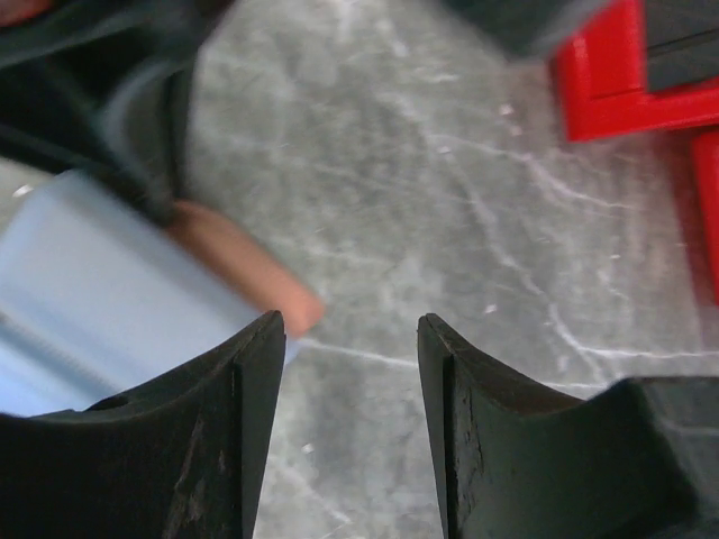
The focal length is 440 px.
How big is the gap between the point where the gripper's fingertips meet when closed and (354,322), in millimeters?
49

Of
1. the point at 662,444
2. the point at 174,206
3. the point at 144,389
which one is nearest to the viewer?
the point at 662,444

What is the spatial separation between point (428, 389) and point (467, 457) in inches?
1.68

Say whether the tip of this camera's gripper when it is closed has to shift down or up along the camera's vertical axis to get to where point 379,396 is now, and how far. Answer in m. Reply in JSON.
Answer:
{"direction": "down", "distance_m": 0.044}

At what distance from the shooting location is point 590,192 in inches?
8.63

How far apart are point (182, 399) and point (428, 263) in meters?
0.141

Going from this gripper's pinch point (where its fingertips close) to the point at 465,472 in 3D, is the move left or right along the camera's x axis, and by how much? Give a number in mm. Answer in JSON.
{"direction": "right", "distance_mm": 20}

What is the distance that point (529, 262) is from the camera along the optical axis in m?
0.216

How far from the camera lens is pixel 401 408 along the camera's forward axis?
21.1 centimetres

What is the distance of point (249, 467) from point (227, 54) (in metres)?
0.147

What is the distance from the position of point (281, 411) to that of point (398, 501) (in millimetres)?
78

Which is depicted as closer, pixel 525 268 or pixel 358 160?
pixel 358 160

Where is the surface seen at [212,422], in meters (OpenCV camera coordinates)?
(-0.028, 0.028, 0.080)

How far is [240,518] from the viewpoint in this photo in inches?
3.73

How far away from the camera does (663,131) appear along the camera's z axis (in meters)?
0.224

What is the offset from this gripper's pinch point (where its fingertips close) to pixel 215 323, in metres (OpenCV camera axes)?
(-0.050, 0.003, 0.003)

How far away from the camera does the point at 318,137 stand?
182 mm

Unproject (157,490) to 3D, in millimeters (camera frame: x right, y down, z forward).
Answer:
(-29, 31, 61)

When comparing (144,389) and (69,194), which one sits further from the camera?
(69,194)

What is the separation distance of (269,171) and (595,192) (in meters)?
0.160

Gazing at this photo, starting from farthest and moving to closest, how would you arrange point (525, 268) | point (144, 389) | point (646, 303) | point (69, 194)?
point (646, 303)
point (525, 268)
point (69, 194)
point (144, 389)

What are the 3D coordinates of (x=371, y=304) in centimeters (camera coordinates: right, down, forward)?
(0.1, 1.7, 19.9)

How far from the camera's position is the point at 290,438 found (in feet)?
0.652

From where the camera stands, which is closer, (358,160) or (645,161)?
(358,160)

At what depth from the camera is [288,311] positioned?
183 mm

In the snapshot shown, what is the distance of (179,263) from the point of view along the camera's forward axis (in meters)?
0.147

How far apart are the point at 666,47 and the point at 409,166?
0.444ft
